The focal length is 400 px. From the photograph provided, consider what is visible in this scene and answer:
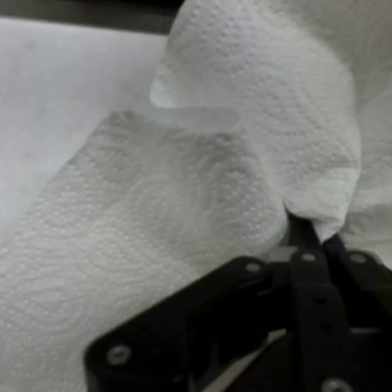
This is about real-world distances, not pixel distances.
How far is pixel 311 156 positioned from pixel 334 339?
0.07 meters

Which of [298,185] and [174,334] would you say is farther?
[298,185]

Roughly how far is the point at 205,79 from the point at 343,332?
0.306 feet

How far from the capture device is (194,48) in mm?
136

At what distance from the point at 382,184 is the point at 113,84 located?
107mm

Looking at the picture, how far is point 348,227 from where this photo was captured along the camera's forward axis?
0.484ft

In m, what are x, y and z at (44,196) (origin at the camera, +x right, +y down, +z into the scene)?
(-0.055, 0.000, 0.154)

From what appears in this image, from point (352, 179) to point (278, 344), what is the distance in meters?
0.07

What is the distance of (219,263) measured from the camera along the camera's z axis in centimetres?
15.3

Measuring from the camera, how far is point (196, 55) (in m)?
0.14

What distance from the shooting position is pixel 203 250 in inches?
5.97

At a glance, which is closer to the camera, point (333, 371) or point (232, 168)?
point (333, 371)

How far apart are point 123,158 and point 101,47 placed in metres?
0.04

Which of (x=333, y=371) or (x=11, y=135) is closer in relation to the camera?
(x=333, y=371)

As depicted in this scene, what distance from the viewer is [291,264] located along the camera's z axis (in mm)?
122

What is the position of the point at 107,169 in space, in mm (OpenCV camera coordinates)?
(-32, -10, 152)

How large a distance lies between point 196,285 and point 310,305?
1.29 inches

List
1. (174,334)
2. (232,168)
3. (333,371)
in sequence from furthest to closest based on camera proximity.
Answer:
(232,168) → (174,334) → (333,371)

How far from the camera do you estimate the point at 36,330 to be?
0.15 m

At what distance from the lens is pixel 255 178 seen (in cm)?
13.8

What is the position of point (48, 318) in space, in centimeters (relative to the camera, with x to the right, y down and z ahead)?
(-5.2, 4.4, 15.0)

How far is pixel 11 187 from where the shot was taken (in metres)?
0.15

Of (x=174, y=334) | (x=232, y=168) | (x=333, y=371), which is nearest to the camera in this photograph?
(x=333, y=371)
